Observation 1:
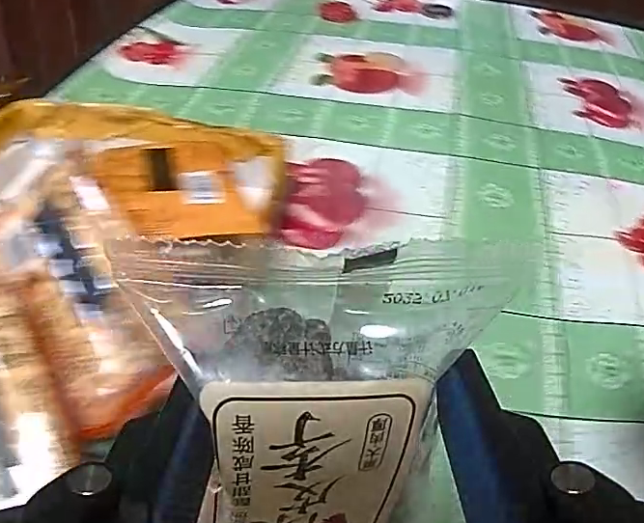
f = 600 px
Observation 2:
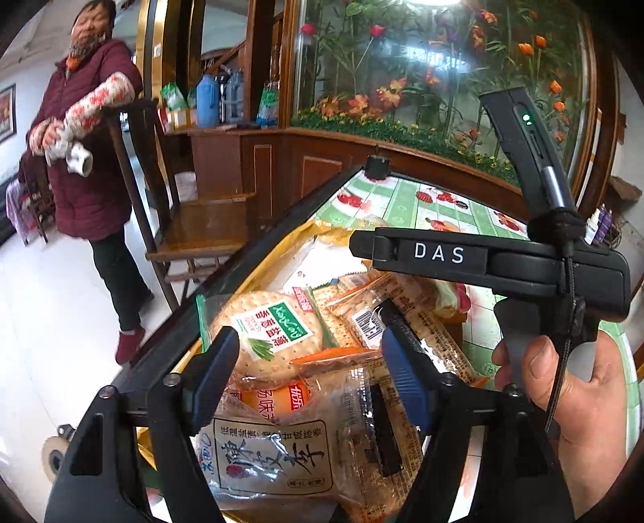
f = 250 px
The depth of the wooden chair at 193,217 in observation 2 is 0.911 m.
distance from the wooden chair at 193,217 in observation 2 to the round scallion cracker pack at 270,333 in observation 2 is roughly 0.908 m
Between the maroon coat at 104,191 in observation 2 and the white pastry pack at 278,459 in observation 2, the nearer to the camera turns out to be the white pastry pack.
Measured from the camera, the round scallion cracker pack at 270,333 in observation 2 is 0.151 m away.
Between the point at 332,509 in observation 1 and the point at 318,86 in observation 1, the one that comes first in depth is the point at 332,509 in observation 1.
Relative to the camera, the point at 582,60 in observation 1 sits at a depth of 0.510 m.
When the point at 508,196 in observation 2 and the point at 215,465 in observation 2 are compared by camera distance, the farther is the point at 508,196 in observation 2.
